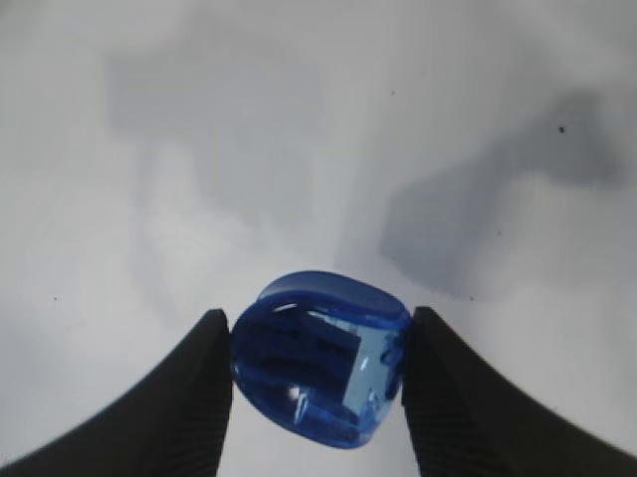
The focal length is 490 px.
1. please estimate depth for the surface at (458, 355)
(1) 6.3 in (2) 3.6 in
2
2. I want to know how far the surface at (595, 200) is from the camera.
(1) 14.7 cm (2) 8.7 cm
1
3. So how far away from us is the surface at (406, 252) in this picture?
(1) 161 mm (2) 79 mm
1
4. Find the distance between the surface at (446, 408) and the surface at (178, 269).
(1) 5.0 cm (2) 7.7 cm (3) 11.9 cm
3
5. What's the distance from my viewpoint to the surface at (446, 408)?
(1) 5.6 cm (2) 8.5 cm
2
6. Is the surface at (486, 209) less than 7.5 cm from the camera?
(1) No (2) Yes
1
